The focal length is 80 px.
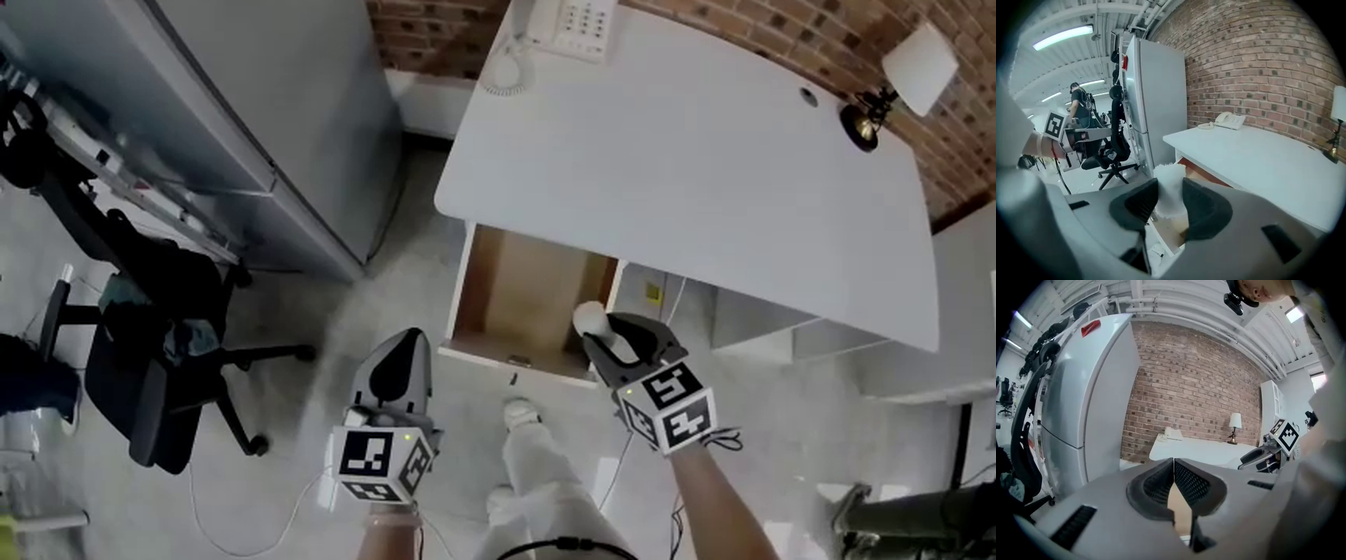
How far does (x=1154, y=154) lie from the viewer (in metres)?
0.789

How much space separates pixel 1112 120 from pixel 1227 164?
85.4 cm

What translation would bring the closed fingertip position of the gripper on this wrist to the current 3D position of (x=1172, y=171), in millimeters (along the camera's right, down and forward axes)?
(9, -8, 1)

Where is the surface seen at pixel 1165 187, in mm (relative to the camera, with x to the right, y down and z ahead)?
(-7, 66, 102)

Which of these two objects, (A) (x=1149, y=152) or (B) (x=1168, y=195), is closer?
(B) (x=1168, y=195)

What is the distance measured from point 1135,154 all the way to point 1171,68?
3.997 feet

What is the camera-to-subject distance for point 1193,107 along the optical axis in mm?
875

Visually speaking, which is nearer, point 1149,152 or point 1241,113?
point 1241,113

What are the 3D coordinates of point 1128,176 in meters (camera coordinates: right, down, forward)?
(-0.609, 0.549, 1.069)

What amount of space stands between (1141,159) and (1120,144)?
34.6 cm

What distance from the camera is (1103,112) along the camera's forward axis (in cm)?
457.2

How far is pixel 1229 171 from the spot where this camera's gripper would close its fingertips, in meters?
0.153

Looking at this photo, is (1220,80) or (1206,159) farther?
(1220,80)

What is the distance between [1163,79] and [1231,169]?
0.778 meters

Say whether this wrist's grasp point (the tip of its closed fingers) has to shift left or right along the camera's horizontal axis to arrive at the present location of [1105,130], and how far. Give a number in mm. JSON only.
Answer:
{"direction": "left", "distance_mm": 176}

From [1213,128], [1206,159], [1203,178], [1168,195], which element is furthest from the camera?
[1213,128]

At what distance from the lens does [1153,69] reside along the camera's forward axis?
0.549 m

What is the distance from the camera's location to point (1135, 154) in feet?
4.010

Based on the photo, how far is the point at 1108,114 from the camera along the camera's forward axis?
435.4cm

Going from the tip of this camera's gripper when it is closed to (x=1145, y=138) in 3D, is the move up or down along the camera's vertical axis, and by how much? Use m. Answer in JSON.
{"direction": "up", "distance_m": 0.049}

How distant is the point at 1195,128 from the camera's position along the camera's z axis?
1.588ft

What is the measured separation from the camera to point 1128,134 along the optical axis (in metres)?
1.085

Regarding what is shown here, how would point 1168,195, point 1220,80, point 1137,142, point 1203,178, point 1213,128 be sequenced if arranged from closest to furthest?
point 1168,195, point 1203,178, point 1213,128, point 1220,80, point 1137,142

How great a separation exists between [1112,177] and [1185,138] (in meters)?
1.251

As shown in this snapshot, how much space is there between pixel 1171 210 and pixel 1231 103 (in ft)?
2.520

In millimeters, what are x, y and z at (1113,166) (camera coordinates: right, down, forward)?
(-733, 367, 919)

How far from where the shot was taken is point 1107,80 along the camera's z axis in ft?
10.160
